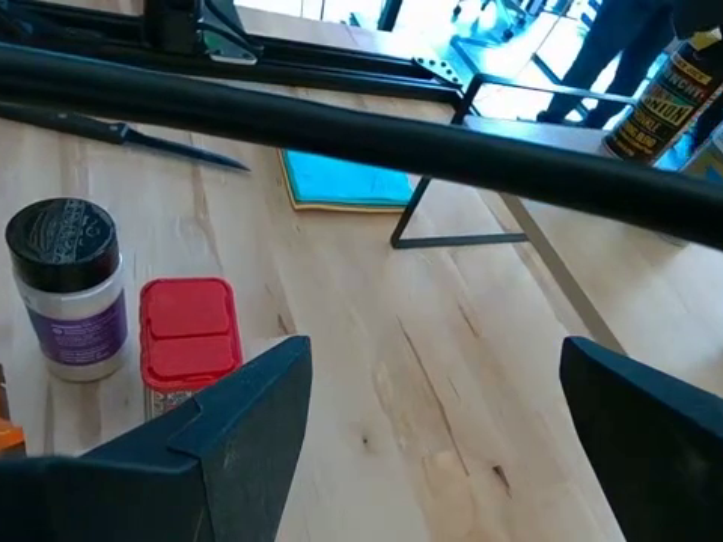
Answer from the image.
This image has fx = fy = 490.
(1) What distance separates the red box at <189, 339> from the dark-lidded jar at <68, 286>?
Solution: Approx. 0.060 meters
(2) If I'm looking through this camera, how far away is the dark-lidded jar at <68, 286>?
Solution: Approx. 0.239 meters
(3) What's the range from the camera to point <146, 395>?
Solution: Approx. 0.250 meters
